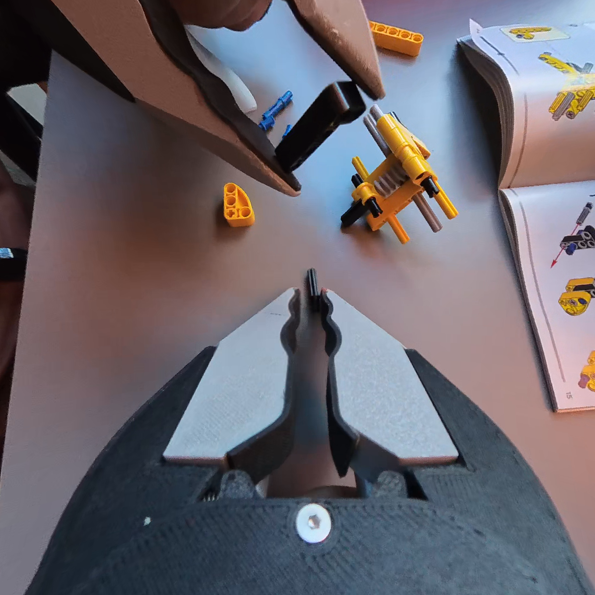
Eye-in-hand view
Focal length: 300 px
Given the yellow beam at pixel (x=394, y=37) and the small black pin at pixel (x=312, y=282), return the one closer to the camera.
The small black pin is closer to the camera.

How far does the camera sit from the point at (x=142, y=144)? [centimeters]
The camera is 19.8cm from the point at (x=142, y=144).

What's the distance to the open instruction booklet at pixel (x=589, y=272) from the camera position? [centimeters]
14.7cm or so.

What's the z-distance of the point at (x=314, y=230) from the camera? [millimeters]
About 171mm from the camera.

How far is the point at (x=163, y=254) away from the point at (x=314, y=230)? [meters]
Best guess: 0.086m.

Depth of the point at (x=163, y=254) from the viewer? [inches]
Roughly 6.8in from the viewpoint.

